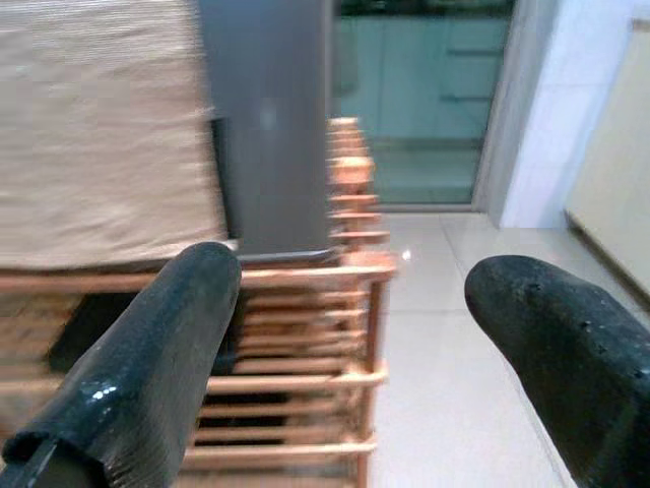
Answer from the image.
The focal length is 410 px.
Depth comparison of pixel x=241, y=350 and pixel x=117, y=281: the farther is pixel x=241, y=350.
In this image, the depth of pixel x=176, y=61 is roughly 12.1 inches.
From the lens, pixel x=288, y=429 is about 30.2 inches away.
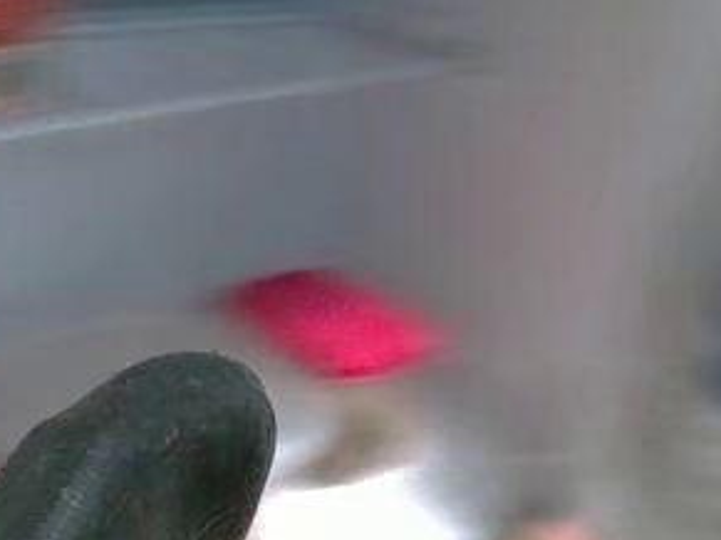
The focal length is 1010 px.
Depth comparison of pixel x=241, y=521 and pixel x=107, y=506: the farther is pixel x=241, y=521.
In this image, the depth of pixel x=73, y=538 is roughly 2.6 inches.
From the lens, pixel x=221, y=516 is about 3.6 inches away.
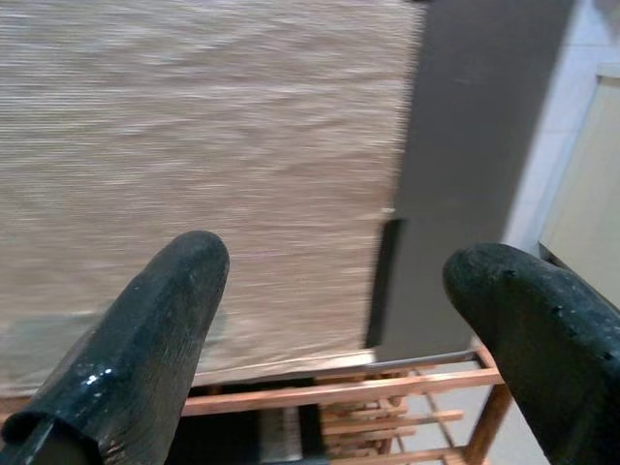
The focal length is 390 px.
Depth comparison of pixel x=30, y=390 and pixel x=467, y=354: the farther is pixel x=467, y=354.
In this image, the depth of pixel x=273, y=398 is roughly 12.9 inches.
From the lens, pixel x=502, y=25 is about 8.3 inches away.
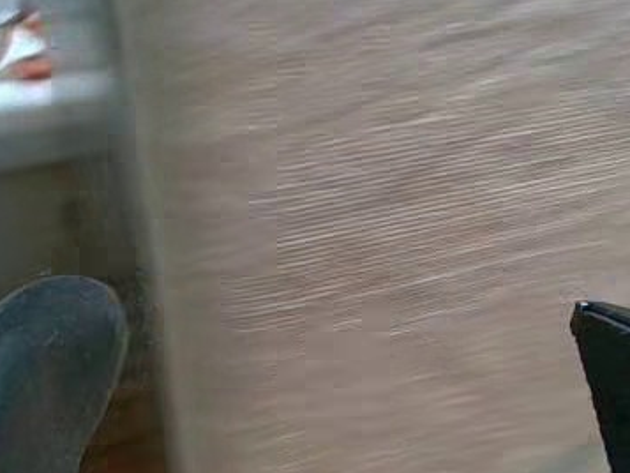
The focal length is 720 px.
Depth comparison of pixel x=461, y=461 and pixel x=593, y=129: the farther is pixel x=461, y=461.
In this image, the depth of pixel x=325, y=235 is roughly 8.6 inches.
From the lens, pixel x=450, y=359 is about 10.0 inches away.
